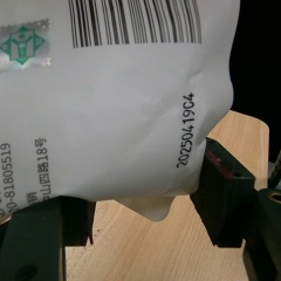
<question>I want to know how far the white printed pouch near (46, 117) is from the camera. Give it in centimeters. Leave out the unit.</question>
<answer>5.5</answer>
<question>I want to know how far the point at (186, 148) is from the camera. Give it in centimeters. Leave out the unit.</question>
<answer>6.8</answer>
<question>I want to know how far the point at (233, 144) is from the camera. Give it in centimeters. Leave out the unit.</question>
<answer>34.6</answer>
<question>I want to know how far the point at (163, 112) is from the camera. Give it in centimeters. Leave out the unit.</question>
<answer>6.3</answer>
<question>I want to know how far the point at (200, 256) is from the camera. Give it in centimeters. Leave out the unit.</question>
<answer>20.6</answer>
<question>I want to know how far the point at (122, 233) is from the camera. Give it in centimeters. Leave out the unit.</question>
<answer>20.8</answer>
